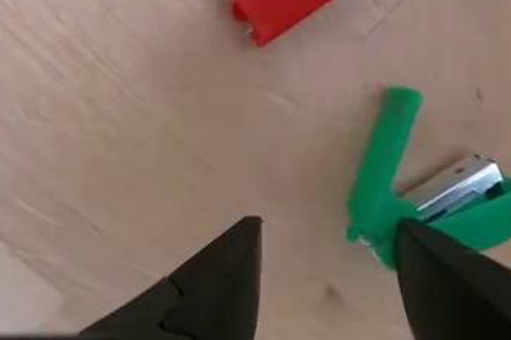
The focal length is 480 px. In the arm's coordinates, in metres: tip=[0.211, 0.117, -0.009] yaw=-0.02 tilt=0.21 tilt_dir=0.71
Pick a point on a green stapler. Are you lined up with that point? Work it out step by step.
Green stapler: at (425, 195)
Where the gripper would land: (334, 239)
Offset right in the image ≈ 0.021 m
Offset up in the image ≈ 0.010 m
Image right, in the arm's axes = (cos(yaw), sin(yaw)) = (cos(-0.02), sin(-0.02)) = (1.000, -0.020)
Image up, in the arm's axes = (-sin(yaw), cos(yaw)) = (0.020, 1.000)
Move = offset right * image right + offset up * image up = 0.021 * (1.000, -0.020) + 0.010 * (0.020, 1.000) = (0.021, 0.010) m
Target = tip + move = (0.211, 0.117) + (0.021, 0.010) = (0.232, 0.127) m
Distance to move = sqrt(0.021^2 + 0.010^2) = 0.023 m
Lined up (within 0.02 m)? 0.023 >= 0.02, so no
